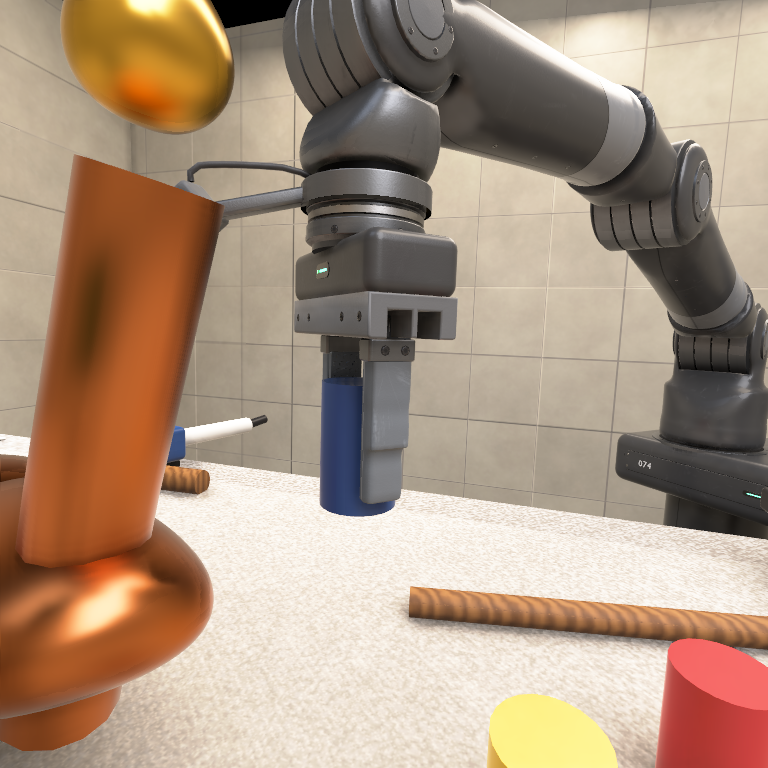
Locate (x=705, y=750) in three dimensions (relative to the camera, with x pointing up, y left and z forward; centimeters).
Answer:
(-15.5, -13.6, 19.7)

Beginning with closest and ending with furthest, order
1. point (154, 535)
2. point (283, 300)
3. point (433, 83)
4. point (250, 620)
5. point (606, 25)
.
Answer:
point (154, 535), point (433, 83), point (250, 620), point (606, 25), point (283, 300)

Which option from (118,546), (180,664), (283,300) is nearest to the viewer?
(118,546)

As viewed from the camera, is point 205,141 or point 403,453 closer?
point 403,453

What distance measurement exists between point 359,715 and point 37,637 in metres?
0.184

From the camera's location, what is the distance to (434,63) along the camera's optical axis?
0.732 feet

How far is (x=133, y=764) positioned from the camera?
0.227 meters

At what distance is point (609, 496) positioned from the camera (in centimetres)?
198.2

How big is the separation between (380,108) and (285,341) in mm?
2227

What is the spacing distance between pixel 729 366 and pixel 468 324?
4.483 feet

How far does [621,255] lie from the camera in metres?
1.877

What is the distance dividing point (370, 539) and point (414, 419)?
5.709 ft

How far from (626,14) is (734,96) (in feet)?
1.689

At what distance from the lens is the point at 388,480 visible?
238 mm

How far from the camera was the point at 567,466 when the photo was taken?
6.633ft

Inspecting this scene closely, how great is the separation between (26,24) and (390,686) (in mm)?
2881

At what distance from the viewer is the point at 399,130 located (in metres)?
0.214

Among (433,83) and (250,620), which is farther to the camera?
(250,620)

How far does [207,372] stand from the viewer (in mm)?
2541

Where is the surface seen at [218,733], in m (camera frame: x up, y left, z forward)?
(-0.184, 0.087, 0.245)

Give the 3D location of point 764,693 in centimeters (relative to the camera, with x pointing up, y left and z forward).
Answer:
(-13.0, -16.0, 19.6)

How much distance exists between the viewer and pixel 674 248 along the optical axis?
535mm

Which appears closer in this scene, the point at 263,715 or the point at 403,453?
the point at 263,715
